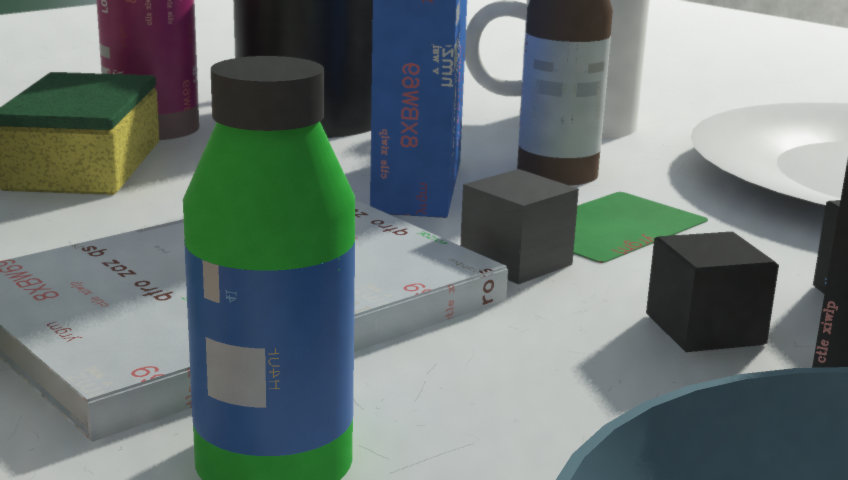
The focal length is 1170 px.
depth from camera for the block located at (x=520, y=223)
In cm, please.
Answer:
47
How far is the card located at (x=625, y=225) from where the picture was taken? In cm, please.
Answer:
55
The block located at (x=520, y=223) is how far from the card located at (x=625, y=225)? In cm, please.
Answer:
10
Identify the one closer to the camera: the cube located at (x=711, y=290) or the sponge located at (x=77, y=133).
Answer:
cube
